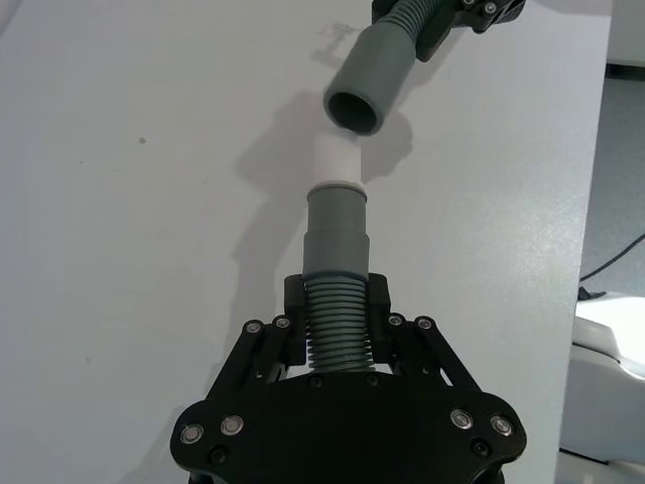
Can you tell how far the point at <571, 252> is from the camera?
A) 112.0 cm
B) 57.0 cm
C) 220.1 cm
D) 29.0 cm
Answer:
D
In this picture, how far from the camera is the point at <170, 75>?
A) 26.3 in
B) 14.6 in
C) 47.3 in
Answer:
B
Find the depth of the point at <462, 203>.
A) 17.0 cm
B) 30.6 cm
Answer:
B
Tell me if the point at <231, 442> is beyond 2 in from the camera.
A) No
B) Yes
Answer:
B
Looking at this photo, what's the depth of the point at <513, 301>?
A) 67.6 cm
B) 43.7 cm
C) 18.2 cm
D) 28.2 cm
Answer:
D
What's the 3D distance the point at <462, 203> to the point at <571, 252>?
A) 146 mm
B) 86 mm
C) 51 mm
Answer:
B
